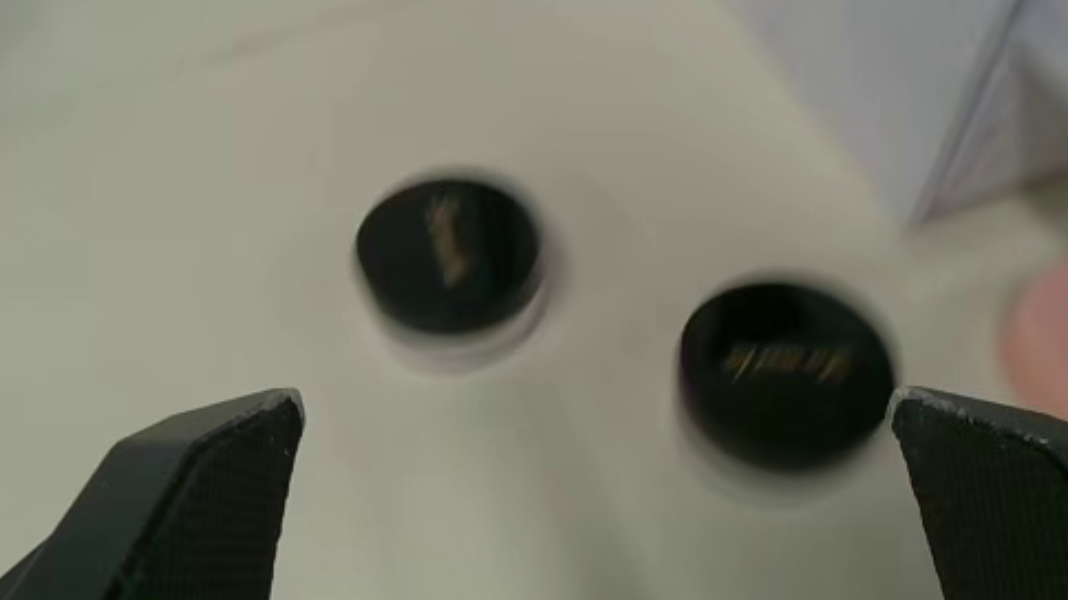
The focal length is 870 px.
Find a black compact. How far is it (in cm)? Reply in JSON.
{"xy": [786, 369], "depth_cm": 20.9}
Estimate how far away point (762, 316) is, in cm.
21.7
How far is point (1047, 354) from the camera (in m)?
0.219
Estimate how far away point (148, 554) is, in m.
0.063
